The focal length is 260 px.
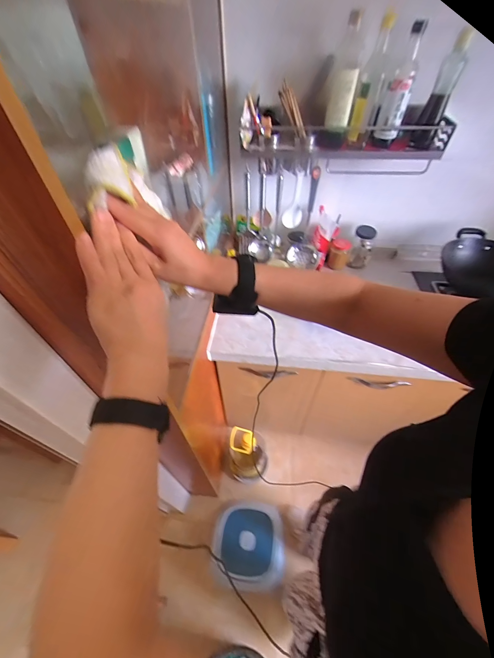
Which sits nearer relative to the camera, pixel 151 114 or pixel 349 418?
pixel 151 114

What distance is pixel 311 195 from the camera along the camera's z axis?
937mm

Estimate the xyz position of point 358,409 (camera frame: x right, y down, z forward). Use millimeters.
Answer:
(570, 409, 1344)

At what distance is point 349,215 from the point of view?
1.049 m

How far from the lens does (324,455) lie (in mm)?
1322

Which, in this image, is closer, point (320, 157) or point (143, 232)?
point (143, 232)

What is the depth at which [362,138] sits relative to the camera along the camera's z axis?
812 mm

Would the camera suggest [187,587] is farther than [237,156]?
Yes

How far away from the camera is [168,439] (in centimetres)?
86.6

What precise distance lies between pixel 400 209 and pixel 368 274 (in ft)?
0.873

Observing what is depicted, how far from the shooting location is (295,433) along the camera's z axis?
135.1 cm

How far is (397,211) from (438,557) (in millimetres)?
1151

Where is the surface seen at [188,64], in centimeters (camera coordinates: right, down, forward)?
(-13.7, -62.4, 62.1)

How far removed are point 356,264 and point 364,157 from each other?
40.3 cm

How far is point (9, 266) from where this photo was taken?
11.35 inches

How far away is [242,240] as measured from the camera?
107.8 cm

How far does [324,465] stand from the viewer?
1303 millimetres

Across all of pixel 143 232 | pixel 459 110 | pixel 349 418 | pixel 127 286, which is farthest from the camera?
pixel 349 418

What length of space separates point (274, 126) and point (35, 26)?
61.9 centimetres

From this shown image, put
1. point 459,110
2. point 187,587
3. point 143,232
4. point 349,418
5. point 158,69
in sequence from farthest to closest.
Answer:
point 349,418 > point 187,587 > point 459,110 > point 158,69 > point 143,232

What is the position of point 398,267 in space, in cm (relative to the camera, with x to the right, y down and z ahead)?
(64.0, -26.2, 111.6)

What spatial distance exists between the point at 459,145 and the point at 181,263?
1044 mm

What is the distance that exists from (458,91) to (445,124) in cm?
7.6
